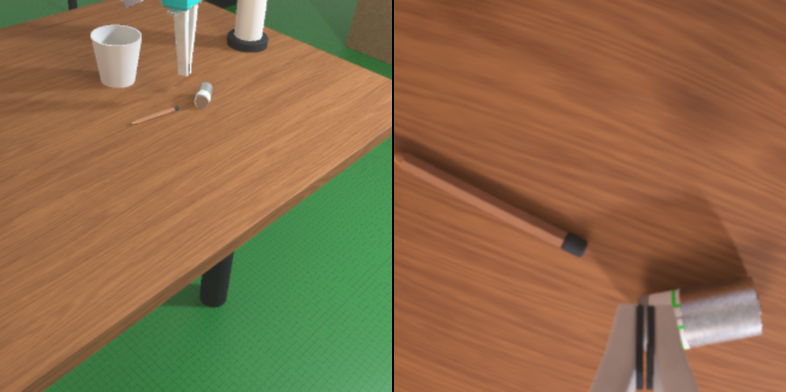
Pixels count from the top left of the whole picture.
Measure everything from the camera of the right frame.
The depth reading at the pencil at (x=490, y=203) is 176 millimetres.
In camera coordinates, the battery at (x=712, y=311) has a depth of 162 millimetres.
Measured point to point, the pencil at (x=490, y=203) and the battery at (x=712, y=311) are 100 millimetres apart.
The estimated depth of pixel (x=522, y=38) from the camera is 154 millimetres.
